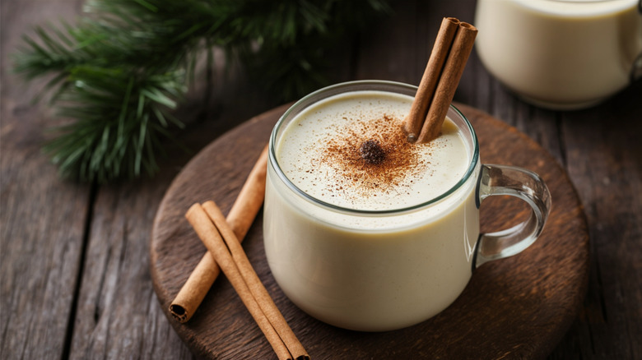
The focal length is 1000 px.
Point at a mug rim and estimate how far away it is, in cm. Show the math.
Location: (364, 88)
Edge pixels: (270, 134), (477, 162)
Apparent size = √((477 - 270)² + (162 - 134)²) = 209 px
Physical size ≈ 8.4 cm
Depth = focal length × physical size / apparent size = 1000 × 8.4 / 209 = 40.2 cm
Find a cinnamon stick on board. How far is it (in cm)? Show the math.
Location: (239, 228)
Edge pixels: (178, 320), (267, 147)
Apparent size = √((267 - 178)² + (320 - 147)²) = 195 px
Physical size ≈ 8.6 cm
Depth = focal length × physical size / apparent size = 1000 × 8.6 / 195 = 44.1 cm
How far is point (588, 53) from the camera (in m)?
0.525
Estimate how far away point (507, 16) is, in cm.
53.2
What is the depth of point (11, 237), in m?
0.520
